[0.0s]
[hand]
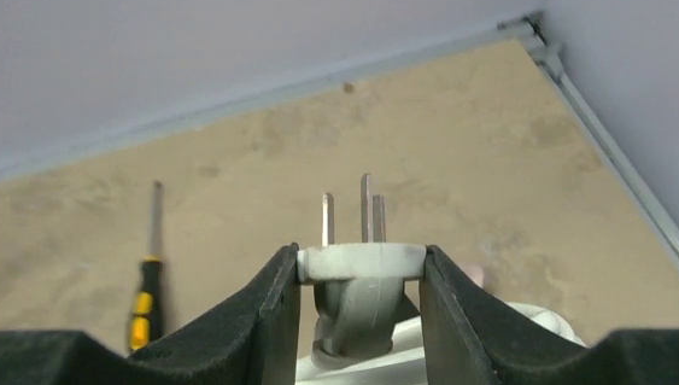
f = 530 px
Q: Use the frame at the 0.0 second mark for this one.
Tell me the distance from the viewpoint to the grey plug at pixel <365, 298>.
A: Close to 0.121m.
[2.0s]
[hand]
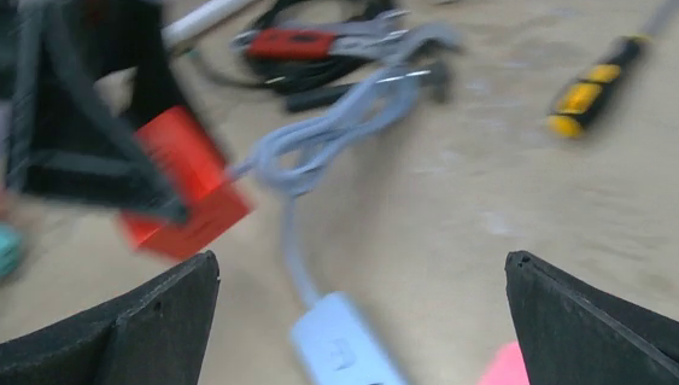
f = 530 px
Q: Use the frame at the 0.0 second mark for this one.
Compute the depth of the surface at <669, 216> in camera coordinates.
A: Approximately 0.509m.
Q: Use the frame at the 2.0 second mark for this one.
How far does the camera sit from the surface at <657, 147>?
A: The depth is 0.343m.
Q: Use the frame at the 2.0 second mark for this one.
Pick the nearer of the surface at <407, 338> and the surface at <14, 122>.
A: The surface at <14, 122> is the nearer one.
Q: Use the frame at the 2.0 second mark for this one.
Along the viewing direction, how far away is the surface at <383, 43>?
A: It's roughly 0.485m from the lens.
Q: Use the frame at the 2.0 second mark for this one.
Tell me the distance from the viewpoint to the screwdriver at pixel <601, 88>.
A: Around 0.354m.
